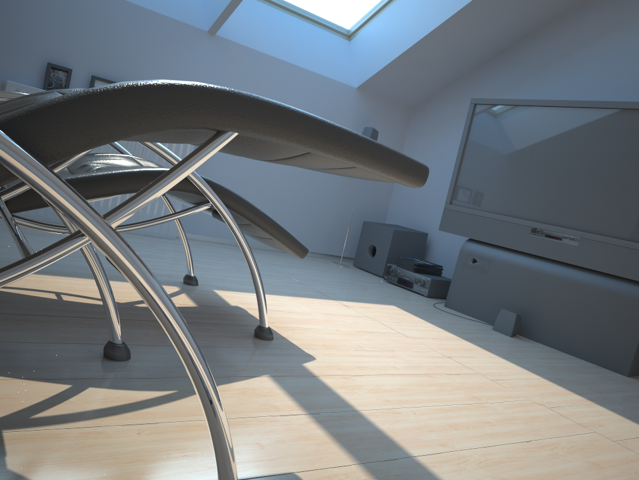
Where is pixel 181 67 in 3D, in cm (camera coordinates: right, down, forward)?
(-97, -121, 391)

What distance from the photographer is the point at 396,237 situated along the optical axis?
4.50 meters

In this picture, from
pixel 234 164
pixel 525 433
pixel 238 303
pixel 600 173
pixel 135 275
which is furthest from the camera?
pixel 234 164

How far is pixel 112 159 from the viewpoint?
219 centimetres

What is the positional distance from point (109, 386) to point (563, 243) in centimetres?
274

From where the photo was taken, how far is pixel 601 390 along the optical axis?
2.47m

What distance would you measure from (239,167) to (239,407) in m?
3.08

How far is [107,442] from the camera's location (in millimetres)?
1115

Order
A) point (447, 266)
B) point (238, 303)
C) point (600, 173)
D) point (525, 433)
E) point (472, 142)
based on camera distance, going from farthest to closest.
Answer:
point (447, 266)
point (472, 142)
point (600, 173)
point (238, 303)
point (525, 433)

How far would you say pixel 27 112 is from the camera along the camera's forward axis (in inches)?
27.5

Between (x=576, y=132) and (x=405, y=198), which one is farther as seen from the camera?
(x=405, y=198)

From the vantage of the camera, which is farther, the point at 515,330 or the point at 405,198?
the point at 405,198

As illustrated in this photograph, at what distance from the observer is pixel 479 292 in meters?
3.60

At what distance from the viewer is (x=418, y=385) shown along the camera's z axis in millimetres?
1942

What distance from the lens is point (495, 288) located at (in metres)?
3.52

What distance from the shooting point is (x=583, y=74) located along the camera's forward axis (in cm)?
382

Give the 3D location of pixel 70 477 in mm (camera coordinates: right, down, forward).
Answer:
(-438, 418, 973)

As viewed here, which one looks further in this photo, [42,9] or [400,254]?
[400,254]

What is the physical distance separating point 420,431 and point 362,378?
37 centimetres

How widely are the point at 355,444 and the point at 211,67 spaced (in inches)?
130

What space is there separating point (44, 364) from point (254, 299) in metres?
1.34

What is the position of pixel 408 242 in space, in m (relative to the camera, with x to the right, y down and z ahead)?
(0.74, 0.02, 4.59)

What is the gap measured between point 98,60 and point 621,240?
335 centimetres
